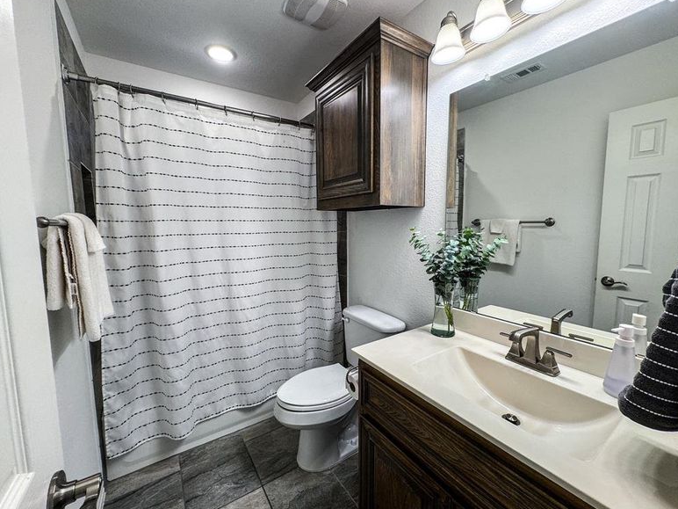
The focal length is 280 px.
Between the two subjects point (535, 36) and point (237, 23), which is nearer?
point (535, 36)

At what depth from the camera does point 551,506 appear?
0.57 meters

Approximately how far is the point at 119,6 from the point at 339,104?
1.10 metres

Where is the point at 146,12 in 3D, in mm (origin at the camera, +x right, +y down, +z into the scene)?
(-920, -1152, 1324)

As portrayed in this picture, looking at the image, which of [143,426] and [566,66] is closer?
[566,66]

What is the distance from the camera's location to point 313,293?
2.02 meters

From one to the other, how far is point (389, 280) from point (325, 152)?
32.2 inches

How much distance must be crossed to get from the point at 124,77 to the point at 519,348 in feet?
8.30

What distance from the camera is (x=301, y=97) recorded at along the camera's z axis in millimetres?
2203

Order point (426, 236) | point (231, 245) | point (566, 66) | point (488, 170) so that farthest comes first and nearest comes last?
point (231, 245), point (426, 236), point (488, 170), point (566, 66)

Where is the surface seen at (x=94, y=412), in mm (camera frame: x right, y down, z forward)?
(-1206, 778, 1382)

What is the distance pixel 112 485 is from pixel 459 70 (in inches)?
104

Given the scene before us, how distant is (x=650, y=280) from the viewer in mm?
814

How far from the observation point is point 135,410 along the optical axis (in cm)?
150

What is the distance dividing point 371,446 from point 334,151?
1.34m

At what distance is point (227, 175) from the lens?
63.6 inches

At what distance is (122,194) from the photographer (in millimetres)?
1363

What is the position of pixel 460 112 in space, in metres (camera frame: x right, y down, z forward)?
(0.54, -0.63, 1.24)

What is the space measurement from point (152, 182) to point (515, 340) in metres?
1.73

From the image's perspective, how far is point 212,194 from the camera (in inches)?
62.3

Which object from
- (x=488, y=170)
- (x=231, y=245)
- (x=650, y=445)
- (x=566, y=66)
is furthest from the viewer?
(x=231, y=245)

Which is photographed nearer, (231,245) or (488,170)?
(488,170)

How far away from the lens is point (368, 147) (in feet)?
4.08
